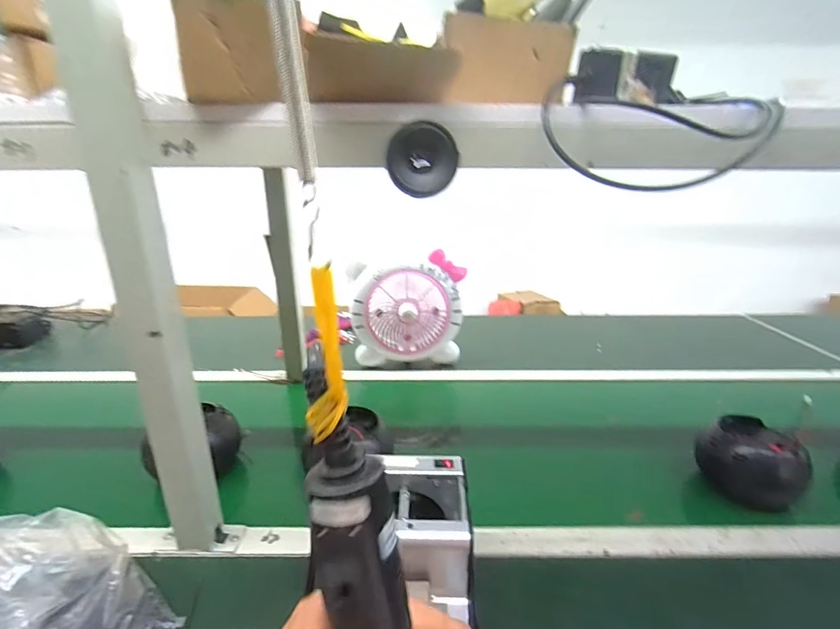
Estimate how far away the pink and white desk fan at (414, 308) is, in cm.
98.3
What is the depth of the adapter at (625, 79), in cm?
41.0
